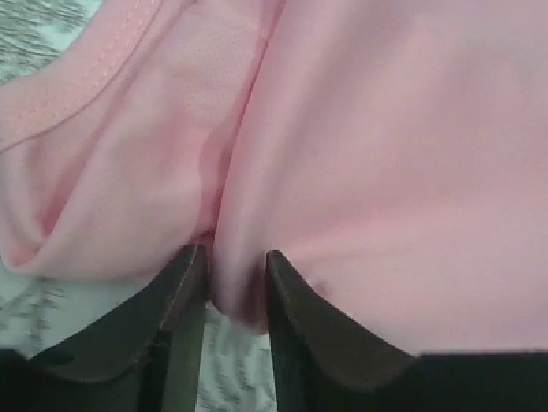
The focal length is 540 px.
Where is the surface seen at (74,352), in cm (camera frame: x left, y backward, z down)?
(2.9, -7.5, 2.1)

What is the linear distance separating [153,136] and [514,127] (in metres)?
0.142

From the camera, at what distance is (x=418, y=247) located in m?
0.193

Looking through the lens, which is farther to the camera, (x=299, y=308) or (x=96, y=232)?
(x=96, y=232)

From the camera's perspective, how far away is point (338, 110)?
172 millimetres

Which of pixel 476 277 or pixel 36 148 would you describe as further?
pixel 476 277

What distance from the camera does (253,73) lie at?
0.163 meters

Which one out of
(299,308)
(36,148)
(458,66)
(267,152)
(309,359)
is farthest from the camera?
(458,66)

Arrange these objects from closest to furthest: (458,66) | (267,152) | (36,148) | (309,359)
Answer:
(309,359), (36,148), (267,152), (458,66)

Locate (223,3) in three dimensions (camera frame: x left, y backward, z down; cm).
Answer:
(1.5, -15.5, -5.9)

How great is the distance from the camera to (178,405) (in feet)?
0.315

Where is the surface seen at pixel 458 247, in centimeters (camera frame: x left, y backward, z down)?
(-6.8, -20.3, 1.5)

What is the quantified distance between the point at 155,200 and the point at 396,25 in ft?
0.330

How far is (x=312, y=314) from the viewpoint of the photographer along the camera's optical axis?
0.096m

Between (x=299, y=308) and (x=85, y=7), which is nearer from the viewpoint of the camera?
(x=299, y=308)

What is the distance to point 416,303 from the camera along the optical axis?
19.3 cm

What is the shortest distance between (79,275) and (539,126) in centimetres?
18.4

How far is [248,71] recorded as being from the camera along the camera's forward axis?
161 mm

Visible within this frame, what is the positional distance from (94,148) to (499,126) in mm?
150

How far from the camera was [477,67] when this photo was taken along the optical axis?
0.198 meters

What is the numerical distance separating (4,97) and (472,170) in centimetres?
15.9

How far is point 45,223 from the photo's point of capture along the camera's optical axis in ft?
0.443

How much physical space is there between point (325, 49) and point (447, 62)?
0.050m
